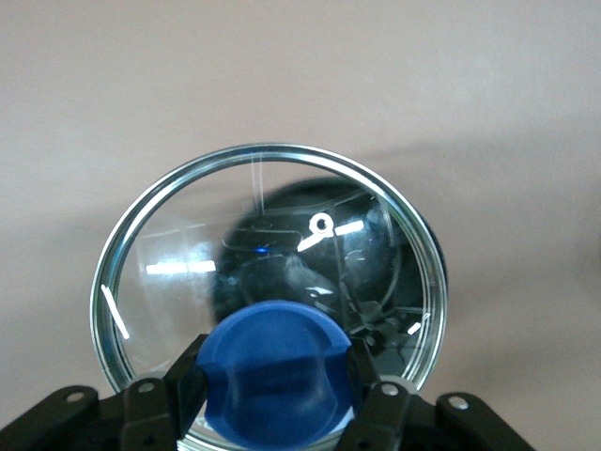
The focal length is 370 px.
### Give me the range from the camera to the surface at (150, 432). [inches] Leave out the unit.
3.4

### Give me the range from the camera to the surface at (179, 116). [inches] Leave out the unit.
12.2

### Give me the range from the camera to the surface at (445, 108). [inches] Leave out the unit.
12.7

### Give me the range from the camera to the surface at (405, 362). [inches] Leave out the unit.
7.9

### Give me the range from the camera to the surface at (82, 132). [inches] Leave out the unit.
12.2

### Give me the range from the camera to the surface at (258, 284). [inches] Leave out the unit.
8.7

